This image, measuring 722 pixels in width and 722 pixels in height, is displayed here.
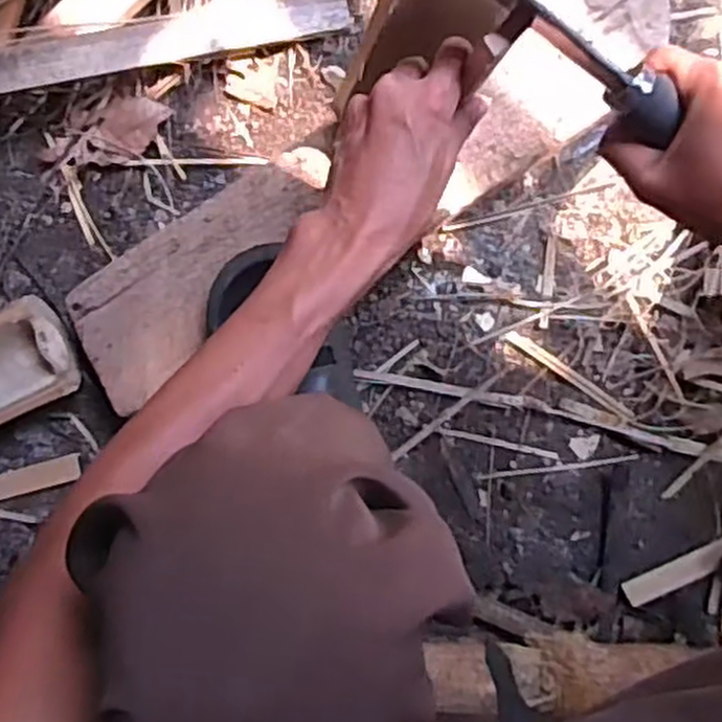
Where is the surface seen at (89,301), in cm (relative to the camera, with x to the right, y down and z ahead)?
(-22.9, -5.0, 66.2)

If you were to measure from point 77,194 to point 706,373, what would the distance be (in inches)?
21.87

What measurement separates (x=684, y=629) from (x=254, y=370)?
1.641ft

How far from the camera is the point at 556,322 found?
0.705 metres

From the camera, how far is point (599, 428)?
0.716 metres

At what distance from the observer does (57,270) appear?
2.335 feet

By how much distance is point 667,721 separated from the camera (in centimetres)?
45.8

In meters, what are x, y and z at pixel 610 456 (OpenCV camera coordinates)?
(0.207, 0.079, 0.718)

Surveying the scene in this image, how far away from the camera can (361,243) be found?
425 millimetres

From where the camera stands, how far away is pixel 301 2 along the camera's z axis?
0.670m

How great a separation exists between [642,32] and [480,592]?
0.471 meters

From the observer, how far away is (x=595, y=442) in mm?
718

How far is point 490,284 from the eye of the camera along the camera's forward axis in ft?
2.309

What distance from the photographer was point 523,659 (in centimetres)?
68.8

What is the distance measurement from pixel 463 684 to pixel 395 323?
29.4 cm

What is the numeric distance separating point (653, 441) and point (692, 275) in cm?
14.0

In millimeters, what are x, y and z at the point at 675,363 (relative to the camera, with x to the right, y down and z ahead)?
(254, 0, 698)

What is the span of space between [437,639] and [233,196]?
422 millimetres
